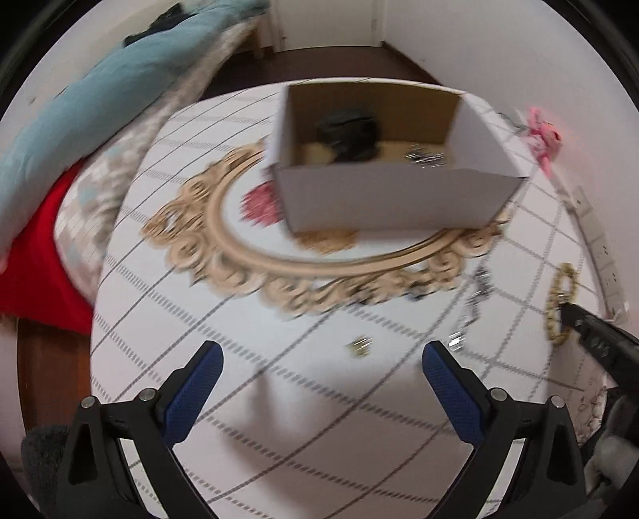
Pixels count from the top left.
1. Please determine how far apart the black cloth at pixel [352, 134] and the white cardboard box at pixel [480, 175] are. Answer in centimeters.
11
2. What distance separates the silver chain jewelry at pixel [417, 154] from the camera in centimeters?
21
